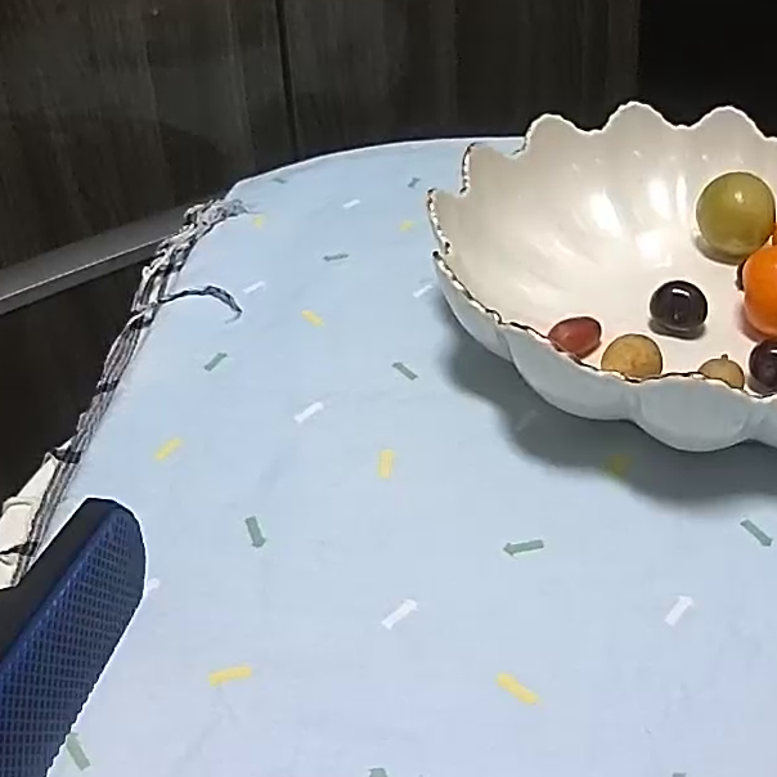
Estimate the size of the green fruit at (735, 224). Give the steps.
Actual size ≈ 5.0 cm
Edges: (735, 173), (735, 259)
Size in the image = 259 - 173 = 86 px
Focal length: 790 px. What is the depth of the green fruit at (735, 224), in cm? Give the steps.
Distance = focal length × actual size / size in the image = 790 × 5.0 / 86 = 45.9 cm
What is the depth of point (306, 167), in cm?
58.5
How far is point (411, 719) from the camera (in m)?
0.222
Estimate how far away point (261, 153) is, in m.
0.670
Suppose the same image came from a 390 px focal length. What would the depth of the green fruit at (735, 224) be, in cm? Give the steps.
Distance = focal length × actual size / size in the image = 390 × 5.0 / 86 = 22.7 cm
